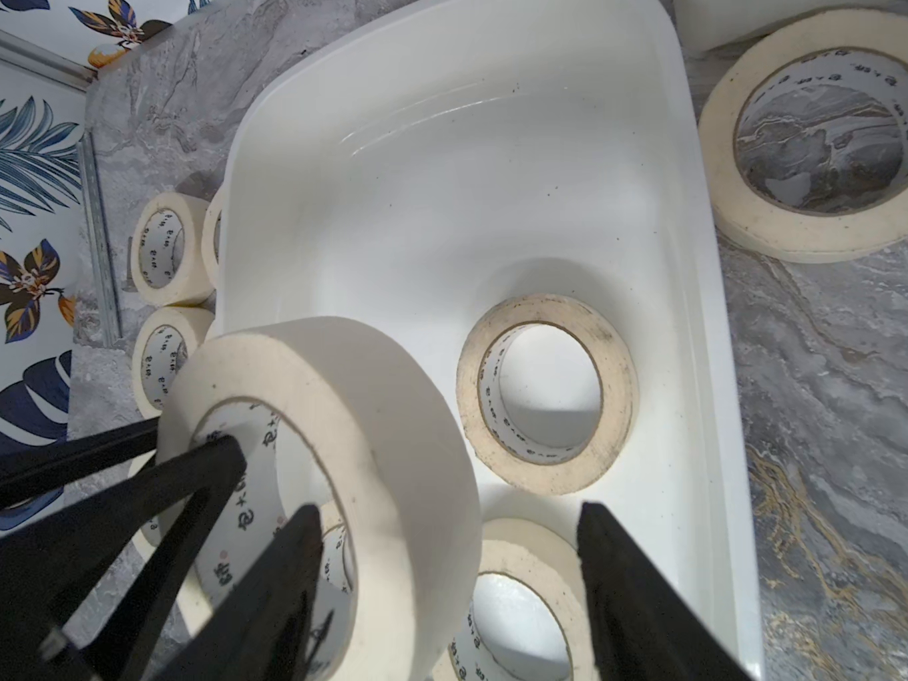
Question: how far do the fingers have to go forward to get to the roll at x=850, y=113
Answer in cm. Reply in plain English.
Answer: Measured along the approach axis, the fingertips are short of the roll at x=850, y=113 by 20.2 centimetres.

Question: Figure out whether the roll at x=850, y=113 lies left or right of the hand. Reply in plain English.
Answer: To bring the tool in line with the roll at x=850, y=113, nudge it right.

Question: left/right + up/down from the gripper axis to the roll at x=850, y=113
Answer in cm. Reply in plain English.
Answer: To center the roll at x=850, y=113 on the tool axis, the gripper moves 22.1 centimetres to the right and 5.2 centimetres up.

